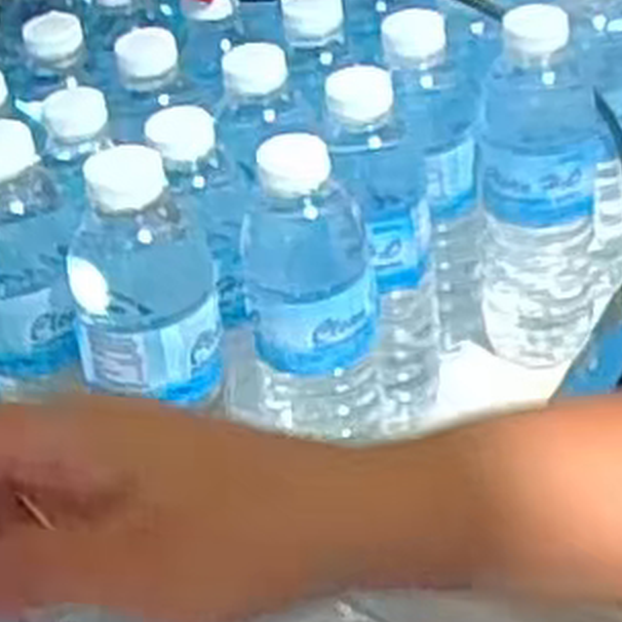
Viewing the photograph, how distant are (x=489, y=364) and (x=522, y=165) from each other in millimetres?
134

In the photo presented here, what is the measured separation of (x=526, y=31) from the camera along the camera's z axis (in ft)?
2.10

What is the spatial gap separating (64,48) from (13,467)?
1.344 feet

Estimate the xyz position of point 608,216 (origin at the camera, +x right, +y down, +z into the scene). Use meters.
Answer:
(0.170, -0.054, 0.754)

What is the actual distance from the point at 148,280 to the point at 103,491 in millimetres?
272

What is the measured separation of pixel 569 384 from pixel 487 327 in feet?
0.20

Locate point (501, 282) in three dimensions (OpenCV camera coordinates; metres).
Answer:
(0.106, -0.016, 0.733)

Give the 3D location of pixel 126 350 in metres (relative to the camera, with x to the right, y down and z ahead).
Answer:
(-0.074, 0.016, 0.526)

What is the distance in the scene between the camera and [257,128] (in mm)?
679

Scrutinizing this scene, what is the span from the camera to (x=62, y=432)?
12.68 inches

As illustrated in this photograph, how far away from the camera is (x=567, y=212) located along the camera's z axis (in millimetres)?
680

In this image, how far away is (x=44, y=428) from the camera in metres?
0.32

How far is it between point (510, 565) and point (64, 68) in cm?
45.0

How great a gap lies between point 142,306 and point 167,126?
0.08 m

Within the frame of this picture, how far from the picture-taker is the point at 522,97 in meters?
0.69

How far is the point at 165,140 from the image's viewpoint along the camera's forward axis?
596 millimetres

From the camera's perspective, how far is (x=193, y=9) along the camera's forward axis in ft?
2.28

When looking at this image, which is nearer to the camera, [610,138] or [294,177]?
[294,177]

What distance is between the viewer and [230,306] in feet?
2.08
